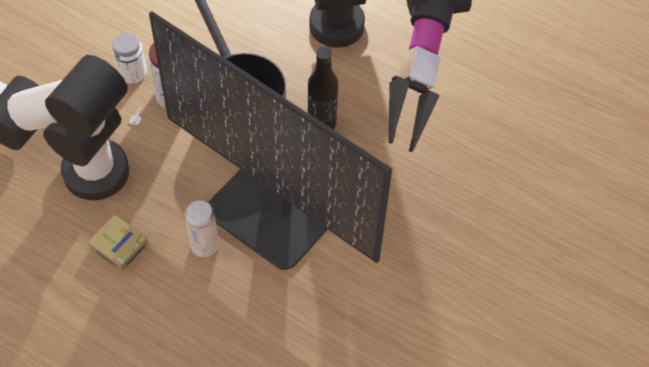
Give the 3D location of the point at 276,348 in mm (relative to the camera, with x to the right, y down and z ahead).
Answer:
(-87, 300, 1955)

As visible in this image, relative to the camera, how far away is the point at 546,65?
2307 mm

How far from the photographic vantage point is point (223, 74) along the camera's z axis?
180.4 cm

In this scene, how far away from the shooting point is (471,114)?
223.6 centimetres

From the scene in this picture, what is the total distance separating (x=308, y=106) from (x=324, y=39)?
0.216 metres

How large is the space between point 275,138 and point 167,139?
41.6 cm

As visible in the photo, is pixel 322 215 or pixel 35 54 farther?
pixel 35 54

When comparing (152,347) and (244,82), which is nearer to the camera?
(244,82)

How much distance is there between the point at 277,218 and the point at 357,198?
12.59 inches

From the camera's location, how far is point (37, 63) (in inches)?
89.83

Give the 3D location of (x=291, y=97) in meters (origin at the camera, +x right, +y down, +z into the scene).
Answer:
(-0.068, -0.180, 2.249)

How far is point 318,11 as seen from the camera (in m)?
2.326

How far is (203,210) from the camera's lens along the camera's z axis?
1.948 meters

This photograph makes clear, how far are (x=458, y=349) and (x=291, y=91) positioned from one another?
658 millimetres

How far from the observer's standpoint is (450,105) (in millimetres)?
2246

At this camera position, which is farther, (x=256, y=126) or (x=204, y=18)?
(x=204, y=18)

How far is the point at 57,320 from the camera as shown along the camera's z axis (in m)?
1.975
